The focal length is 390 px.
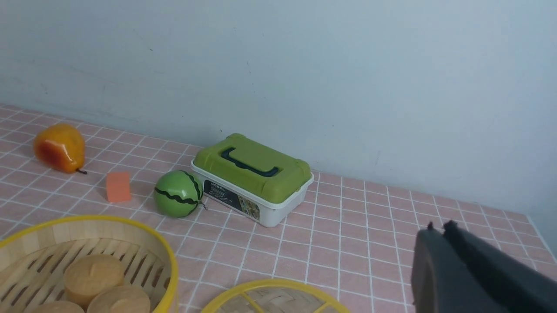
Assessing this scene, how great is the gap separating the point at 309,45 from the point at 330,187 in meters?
0.283

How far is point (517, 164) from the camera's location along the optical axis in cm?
79.5

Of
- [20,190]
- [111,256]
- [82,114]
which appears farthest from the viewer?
[82,114]

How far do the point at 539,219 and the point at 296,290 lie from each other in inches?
23.51

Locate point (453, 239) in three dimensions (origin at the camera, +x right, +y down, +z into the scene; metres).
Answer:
(0.042, 0.019, 0.101)

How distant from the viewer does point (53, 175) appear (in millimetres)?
687

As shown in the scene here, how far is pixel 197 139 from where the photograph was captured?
0.892 metres

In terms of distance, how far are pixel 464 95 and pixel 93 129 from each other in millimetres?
775

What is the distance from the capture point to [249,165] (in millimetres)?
678

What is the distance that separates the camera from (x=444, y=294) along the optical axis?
0.080m

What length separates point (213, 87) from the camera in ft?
2.688

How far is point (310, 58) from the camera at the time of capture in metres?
0.751

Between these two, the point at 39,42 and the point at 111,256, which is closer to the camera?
the point at 111,256

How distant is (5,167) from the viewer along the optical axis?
2.265 feet

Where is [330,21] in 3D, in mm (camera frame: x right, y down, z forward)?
(78, -256, 710)

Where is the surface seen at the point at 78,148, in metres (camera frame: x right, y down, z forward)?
(-0.365, -0.027, 0.697)

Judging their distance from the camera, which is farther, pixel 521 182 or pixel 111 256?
pixel 521 182

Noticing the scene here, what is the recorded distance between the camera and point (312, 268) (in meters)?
0.602

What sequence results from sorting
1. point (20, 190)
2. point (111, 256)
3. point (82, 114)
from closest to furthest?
point (111, 256)
point (20, 190)
point (82, 114)

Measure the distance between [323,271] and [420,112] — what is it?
37.3cm

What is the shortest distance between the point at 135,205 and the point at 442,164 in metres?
0.597

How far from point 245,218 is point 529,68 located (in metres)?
0.566
